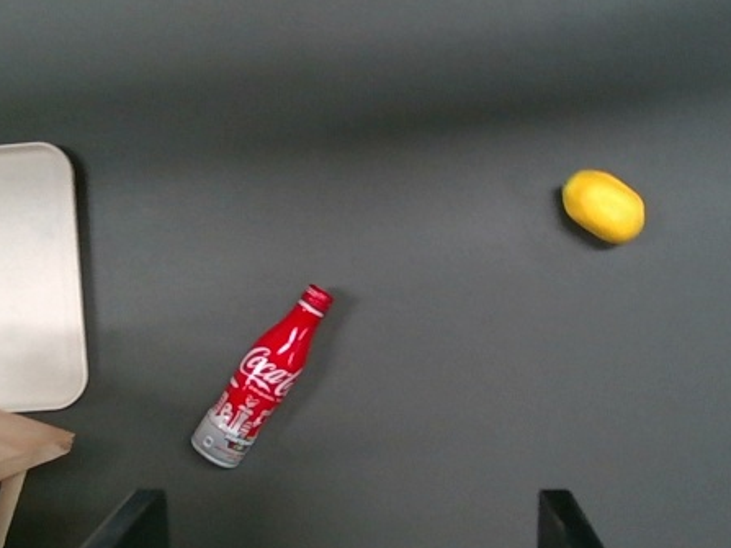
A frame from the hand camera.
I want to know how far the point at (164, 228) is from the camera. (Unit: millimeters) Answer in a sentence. From the lens, the point at (164, 228) is about 648 mm away.
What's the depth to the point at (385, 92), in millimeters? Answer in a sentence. The point at (385, 92) lies at roughly 639 mm from the camera.
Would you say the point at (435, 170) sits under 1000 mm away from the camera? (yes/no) yes
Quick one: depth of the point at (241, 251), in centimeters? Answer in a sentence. From the lens, the point at (241, 251) is about 64.3 cm away.
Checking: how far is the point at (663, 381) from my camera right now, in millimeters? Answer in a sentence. The point at (663, 381) lies at roughly 617 mm from the camera.
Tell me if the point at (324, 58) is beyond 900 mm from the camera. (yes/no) no
